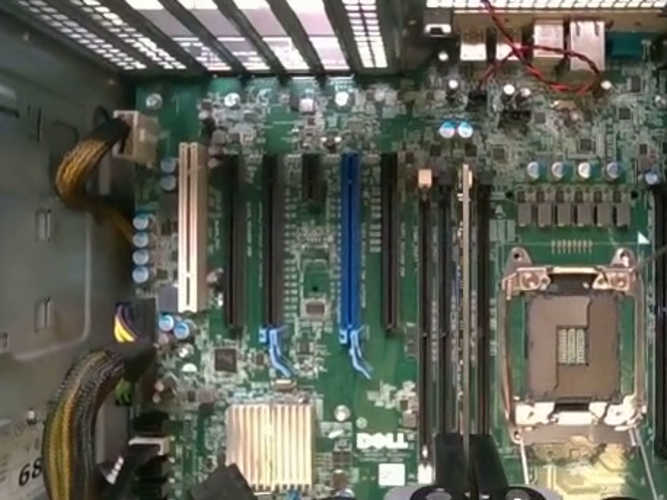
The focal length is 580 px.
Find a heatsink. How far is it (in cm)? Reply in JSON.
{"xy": [270, 435], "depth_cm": 29.5}
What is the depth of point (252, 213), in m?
0.303
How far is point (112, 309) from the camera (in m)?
0.292
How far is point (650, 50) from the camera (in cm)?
30.0
